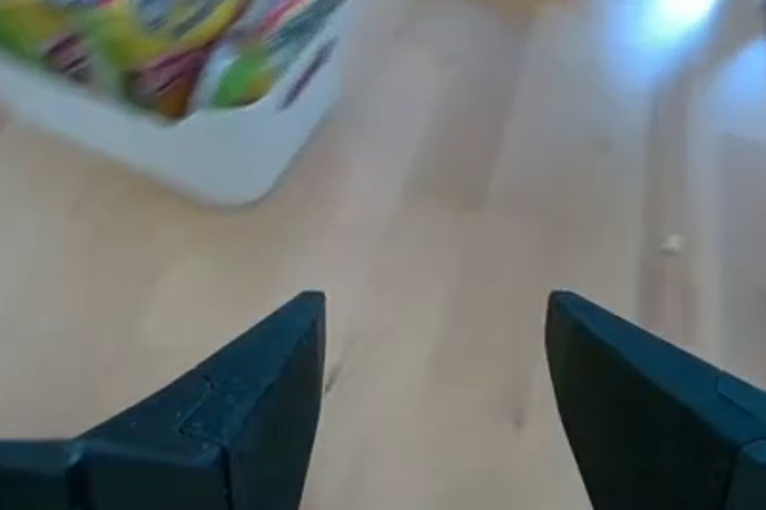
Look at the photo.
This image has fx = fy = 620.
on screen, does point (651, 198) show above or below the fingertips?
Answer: Above.
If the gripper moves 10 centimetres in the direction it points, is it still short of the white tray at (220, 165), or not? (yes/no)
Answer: Yes.
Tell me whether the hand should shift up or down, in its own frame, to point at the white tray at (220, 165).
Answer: Down.
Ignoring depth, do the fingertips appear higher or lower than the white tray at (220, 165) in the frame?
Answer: Lower.
